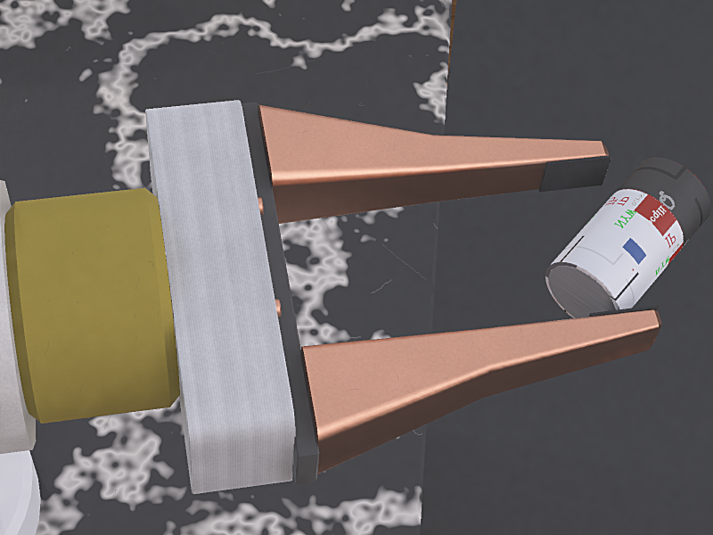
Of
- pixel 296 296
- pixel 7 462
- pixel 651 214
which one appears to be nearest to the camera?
pixel 651 214

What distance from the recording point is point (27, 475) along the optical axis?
0.755m

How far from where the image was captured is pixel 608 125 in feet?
6.986

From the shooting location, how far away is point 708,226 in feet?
6.690

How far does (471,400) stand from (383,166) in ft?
0.245

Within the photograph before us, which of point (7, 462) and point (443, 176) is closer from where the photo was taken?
point (443, 176)

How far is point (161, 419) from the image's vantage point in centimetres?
81.1

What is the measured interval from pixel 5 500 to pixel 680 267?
1.383 m

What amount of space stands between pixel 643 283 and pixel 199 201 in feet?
0.425

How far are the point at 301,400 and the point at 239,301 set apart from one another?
0.104ft

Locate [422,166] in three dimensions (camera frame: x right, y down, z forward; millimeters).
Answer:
(19, -30, 473)

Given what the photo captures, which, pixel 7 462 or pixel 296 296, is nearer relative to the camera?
pixel 7 462

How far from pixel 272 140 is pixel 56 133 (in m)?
0.470

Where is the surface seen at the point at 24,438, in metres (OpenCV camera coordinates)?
(-0.090, 0.046, 0.433)

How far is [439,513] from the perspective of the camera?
180.1 cm

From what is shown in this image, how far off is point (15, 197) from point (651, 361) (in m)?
1.177

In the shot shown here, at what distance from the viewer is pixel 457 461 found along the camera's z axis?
1.839 meters

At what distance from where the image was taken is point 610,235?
46.1cm

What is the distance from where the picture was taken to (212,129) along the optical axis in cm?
46.3

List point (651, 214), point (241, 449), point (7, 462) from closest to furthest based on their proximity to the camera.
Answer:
1. point (241, 449)
2. point (651, 214)
3. point (7, 462)

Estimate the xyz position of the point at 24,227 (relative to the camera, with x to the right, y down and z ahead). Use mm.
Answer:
(-89, -11, 429)

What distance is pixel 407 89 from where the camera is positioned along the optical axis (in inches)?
37.03
